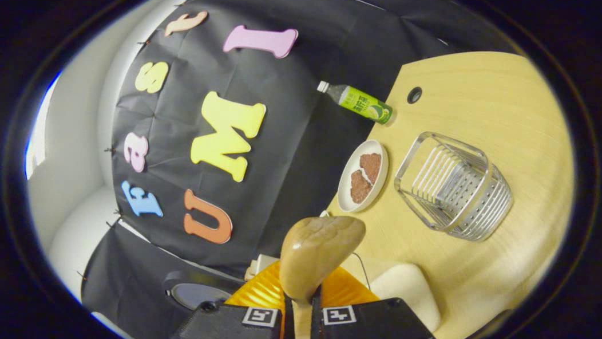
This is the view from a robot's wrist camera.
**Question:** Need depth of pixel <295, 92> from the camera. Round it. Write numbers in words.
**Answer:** sixty centimetres

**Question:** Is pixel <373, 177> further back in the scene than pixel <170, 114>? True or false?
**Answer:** false

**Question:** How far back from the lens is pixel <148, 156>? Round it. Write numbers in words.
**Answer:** seventy-four centimetres

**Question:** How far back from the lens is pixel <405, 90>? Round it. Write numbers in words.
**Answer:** forty-four centimetres

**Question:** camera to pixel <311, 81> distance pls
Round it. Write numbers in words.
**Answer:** fifty-eight centimetres

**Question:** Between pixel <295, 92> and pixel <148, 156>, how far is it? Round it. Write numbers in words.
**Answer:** eighty-five centimetres

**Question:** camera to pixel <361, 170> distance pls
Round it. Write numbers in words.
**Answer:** fifty-one centimetres

